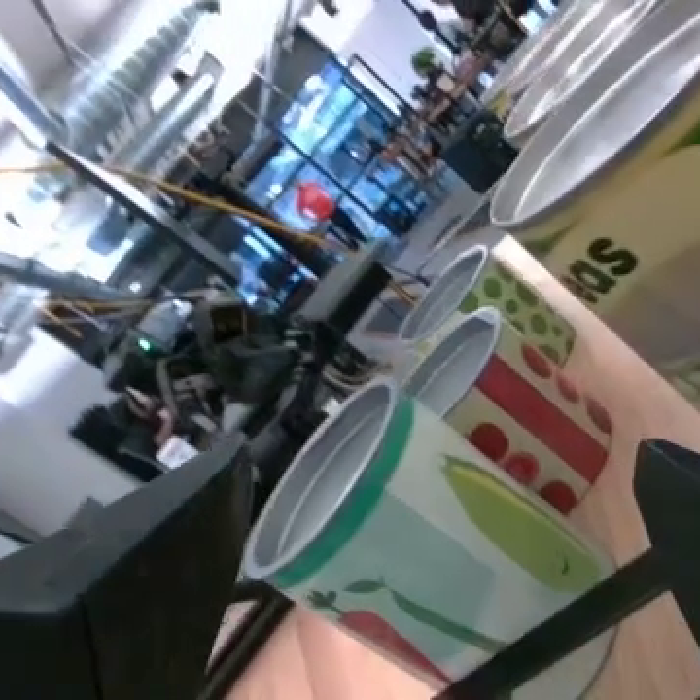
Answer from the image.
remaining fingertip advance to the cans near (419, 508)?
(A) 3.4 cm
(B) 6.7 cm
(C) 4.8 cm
A
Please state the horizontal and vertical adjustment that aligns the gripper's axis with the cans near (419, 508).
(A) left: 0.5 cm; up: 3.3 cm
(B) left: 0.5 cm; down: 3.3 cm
B
